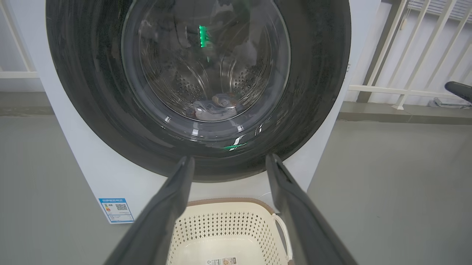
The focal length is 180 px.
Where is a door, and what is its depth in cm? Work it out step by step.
Pixel: (85, 92)
Edge pixels: (65, 90), (339, 90)
Size in the image = 339 - 65 = 274 px
True size: about 46.0 cm
Depth = focal length * true size / size in the image = 180 * 46.0 / 274 = 30.2 cm
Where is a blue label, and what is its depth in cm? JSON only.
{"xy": [115, 210], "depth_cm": 47.4}
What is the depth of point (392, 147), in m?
1.003
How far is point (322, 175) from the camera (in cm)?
76.7
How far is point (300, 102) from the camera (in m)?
0.345
